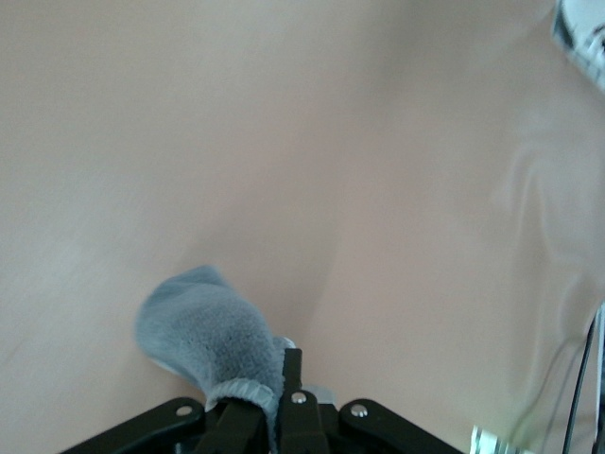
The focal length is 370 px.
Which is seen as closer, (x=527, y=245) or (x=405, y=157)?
(x=405, y=157)

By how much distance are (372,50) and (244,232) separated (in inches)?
14.00

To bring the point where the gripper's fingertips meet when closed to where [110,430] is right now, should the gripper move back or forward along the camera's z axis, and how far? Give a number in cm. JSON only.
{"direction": "back", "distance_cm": 6.4}

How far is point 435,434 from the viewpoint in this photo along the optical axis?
0.453 meters

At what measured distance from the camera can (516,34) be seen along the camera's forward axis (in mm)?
741

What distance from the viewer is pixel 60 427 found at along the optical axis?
301 millimetres

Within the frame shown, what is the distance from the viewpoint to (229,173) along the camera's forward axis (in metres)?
0.412

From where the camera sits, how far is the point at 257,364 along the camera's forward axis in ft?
0.442

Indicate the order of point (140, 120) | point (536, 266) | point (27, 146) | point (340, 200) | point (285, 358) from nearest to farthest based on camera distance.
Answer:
point (285, 358)
point (27, 146)
point (140, 120)
point (340, 200)
point (536, 266)

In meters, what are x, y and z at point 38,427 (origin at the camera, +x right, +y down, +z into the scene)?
(-0.217, 0.160, 0.295)

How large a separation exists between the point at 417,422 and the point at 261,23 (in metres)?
0.543

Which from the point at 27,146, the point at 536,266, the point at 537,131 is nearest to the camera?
the point at 27,146

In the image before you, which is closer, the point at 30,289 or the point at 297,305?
the point at 30,289

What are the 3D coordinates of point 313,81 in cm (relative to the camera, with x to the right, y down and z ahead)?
(1.1, -20.1, 49.2)

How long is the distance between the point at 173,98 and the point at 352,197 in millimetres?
242

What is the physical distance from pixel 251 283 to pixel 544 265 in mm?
512

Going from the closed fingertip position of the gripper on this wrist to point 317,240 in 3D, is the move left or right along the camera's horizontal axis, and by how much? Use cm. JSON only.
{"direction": "right", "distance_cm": 2.4}

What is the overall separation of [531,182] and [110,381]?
0.701 metres

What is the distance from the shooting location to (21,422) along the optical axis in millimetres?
292

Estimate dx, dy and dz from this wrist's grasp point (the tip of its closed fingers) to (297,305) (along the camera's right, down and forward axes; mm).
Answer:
(1, 21, 248)

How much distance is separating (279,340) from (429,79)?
0.565 meters

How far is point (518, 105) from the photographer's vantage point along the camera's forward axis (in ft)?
2.257

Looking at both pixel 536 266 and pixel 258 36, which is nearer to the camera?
pixel 258 36

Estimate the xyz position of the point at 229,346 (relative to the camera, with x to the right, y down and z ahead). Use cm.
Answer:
(-2.9, 4.4, 13.9)

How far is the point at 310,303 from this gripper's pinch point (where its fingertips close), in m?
0.257

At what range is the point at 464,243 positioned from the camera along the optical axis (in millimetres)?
546

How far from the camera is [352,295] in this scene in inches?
17.53
